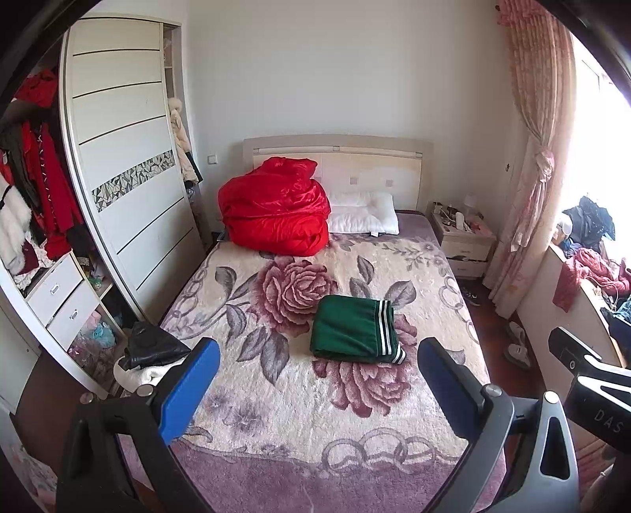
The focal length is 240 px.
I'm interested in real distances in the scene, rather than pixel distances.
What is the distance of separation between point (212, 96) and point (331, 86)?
118.8 cm

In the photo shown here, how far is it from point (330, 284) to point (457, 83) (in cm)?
215.0

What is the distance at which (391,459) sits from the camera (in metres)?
0.538

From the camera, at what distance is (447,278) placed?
1160 millimetres

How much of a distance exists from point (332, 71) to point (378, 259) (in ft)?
5.526

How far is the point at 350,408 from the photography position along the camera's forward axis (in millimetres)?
686

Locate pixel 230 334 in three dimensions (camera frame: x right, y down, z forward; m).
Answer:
(-0.346, 0.257, 0.943)

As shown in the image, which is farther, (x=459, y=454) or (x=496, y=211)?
(x=496, y=211)

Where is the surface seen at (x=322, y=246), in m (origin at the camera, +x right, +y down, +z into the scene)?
(0.044, -0.145, 1.394)

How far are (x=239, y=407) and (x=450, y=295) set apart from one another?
40.85 inches

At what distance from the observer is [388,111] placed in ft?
5.731

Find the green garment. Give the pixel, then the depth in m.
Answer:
(355, 332), 0.849 m

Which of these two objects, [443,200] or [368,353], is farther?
[443,200]

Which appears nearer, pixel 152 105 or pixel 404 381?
pixel 404 381

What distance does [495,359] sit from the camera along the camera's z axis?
5.836 ft

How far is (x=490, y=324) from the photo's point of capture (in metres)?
2.115

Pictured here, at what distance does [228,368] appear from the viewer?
815 mm

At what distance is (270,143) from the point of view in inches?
82.34
